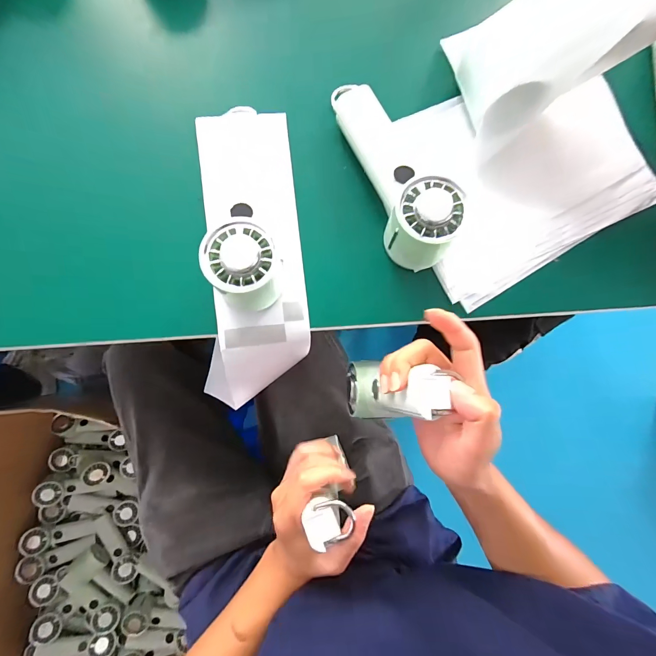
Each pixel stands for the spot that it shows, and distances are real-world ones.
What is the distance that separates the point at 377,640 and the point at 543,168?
46.8cm

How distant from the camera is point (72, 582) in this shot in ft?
2.474

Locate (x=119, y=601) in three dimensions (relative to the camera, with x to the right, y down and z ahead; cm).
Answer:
(-51.9, 67.7, 77.3)

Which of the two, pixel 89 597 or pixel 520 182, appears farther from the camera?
pixel 89 597

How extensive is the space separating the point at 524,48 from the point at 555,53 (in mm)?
24

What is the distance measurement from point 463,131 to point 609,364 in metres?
1.288

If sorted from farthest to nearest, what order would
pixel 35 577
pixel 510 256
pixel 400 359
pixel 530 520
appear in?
pixel 35 577, pixel 510 256, pixel 530 520, pixel 400 359

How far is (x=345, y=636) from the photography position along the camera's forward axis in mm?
265

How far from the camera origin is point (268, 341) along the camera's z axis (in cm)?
33.7

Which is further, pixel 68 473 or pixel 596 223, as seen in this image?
pixel 68 473

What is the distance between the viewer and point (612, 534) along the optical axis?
1514mm

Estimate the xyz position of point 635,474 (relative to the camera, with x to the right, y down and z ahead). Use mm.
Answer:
(1229, 589, 1328)

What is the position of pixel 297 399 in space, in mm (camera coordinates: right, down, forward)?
(-42, 97, 432)

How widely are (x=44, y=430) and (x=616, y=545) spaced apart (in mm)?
2319

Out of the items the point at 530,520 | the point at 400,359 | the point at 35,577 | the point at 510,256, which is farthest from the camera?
the point at 35,577

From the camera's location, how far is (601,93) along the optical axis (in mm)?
347

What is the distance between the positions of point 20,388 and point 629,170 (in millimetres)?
1288

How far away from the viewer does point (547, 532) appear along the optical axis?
0.310 metres

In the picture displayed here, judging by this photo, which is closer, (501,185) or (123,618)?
(501,185)

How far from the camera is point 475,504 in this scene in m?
0.286

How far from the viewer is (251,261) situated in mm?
261

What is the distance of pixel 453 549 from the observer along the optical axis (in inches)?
16.41

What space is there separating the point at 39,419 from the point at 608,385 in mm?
1836
